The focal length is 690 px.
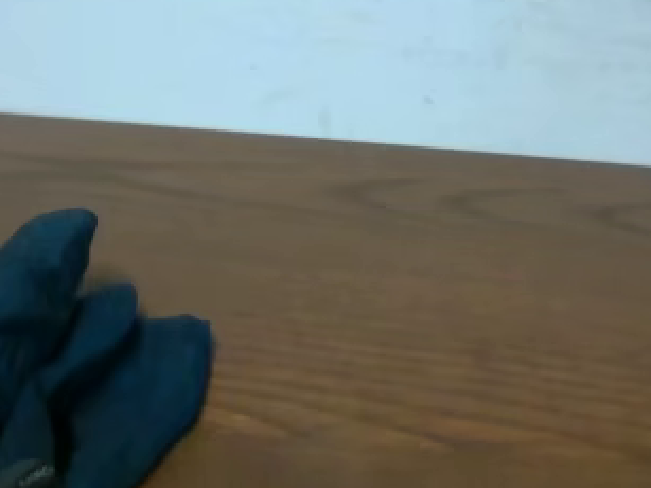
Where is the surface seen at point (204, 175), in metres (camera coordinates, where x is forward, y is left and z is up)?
(0.555, 0.093, 0.054)

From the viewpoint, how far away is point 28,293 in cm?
31.5

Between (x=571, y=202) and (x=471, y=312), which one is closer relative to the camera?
(x=471, y=312)

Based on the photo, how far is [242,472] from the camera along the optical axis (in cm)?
30.5

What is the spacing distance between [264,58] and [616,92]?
0.990ft

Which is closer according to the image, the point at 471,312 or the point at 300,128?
the point at 471,312

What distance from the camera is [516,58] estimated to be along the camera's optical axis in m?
0.566

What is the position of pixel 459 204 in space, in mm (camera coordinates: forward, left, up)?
(525, -104, 30)

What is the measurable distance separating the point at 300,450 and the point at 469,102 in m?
0.375

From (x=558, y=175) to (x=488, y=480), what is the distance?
345mm

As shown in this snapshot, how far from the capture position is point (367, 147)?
61.0cm

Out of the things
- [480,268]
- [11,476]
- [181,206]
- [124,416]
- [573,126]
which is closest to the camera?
[11,476]

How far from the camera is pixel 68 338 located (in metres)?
0.339

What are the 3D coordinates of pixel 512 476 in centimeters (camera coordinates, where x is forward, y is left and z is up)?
(30.3, -8.5, -10.5)

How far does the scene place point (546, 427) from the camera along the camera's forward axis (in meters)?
0.328

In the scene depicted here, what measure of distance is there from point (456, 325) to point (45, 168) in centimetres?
35.2

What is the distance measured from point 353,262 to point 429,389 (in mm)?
123

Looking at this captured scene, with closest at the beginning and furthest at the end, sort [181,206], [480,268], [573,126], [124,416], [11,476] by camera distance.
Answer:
[11,476], [124,416], [480,268], [181,206], [573,126]

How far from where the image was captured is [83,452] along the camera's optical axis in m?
0.297

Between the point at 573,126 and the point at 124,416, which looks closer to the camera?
the point at 124,416

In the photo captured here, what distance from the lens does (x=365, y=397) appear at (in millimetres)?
345

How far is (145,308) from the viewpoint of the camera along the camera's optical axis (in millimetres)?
405

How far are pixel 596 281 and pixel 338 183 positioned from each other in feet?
0.697
